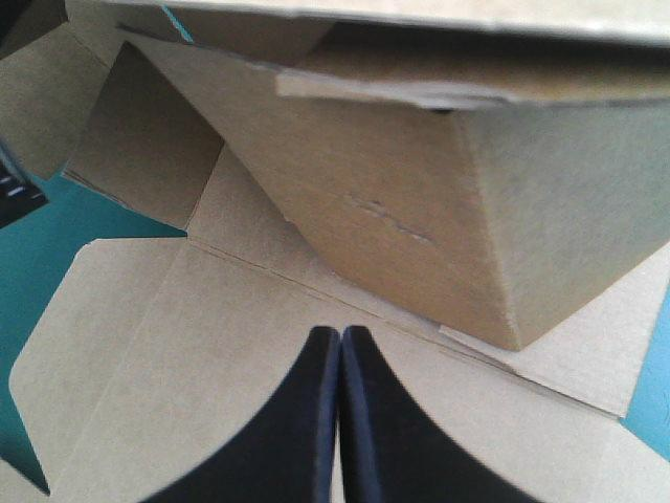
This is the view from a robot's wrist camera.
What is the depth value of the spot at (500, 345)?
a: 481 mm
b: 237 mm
b

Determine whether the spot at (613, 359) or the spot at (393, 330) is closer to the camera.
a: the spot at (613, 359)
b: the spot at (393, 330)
a

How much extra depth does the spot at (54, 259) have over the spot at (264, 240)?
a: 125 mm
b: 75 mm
b

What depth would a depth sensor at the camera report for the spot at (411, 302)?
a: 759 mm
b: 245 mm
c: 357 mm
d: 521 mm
b

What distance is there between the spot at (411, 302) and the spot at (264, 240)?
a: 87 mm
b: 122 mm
b

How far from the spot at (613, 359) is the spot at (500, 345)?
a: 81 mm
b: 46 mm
b

